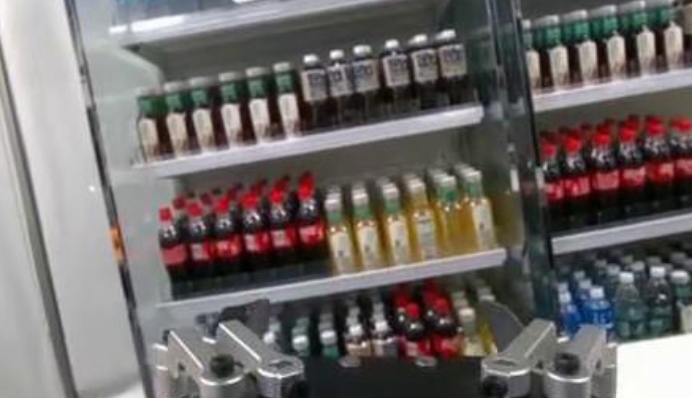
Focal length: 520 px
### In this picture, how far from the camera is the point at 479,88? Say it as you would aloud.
One hundred twenty-nine centimetres

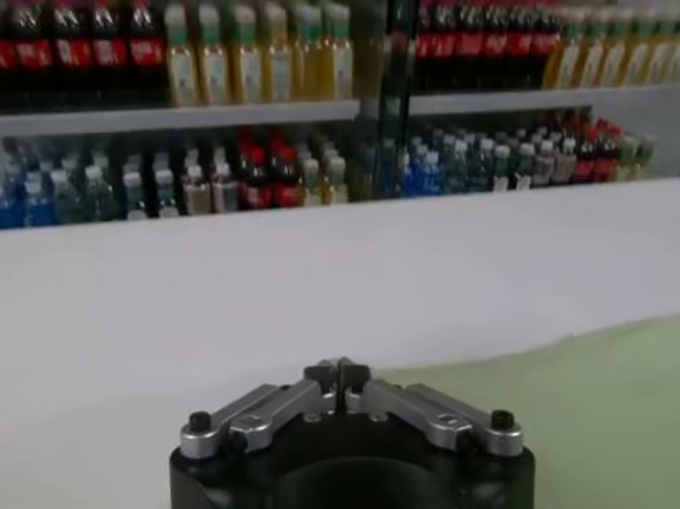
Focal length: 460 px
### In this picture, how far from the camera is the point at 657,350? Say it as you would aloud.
Twenty-eight centimetres

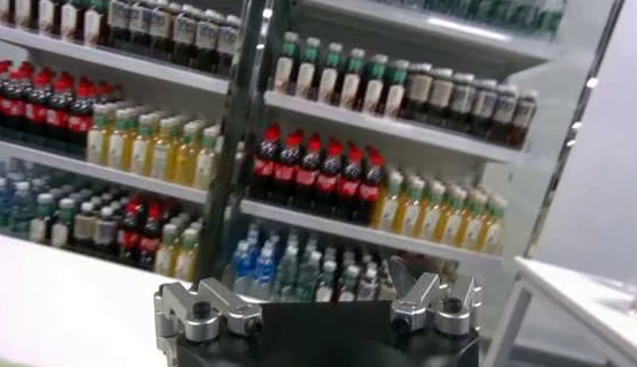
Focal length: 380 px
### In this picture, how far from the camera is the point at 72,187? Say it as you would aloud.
One hundred thirty-nine centimetres

